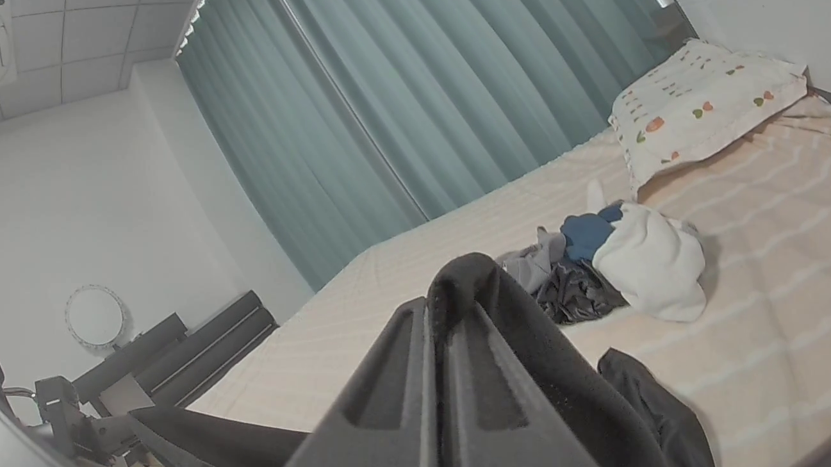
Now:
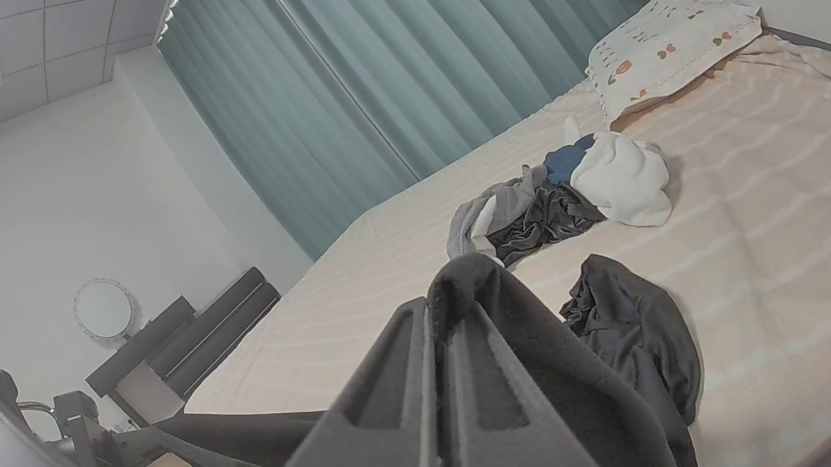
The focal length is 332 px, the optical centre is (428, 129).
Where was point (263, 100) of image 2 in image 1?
[275, 124]
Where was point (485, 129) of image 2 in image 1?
[499, 172]
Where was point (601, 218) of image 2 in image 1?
[624, 305]
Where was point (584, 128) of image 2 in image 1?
[608, 190]
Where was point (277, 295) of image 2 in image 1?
[273, 323]
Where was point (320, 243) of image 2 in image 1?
[323, 274]
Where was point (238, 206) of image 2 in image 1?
[241, 228]
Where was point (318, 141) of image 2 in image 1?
[327, 171]
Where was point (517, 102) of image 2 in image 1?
[534, 147]
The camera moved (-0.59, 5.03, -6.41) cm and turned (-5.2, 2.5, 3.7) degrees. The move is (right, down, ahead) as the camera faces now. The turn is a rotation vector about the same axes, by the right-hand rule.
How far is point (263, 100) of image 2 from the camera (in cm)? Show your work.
In image 1: (275, 124)
Lens distortion: too large to triangulate
Depth by eye ≈ 245.5 cm
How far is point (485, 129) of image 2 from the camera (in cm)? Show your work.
In image 1: (499, 172)
Lens distortion: small
Corrected for the turn = (499, 172) rotated by (5.2, -2.5, -3.7) degrees = (485, 137)
Disparity in y = 137 - 129 = 8 px, too small to triangulate
Depth by eye ≈ 190.1 cm
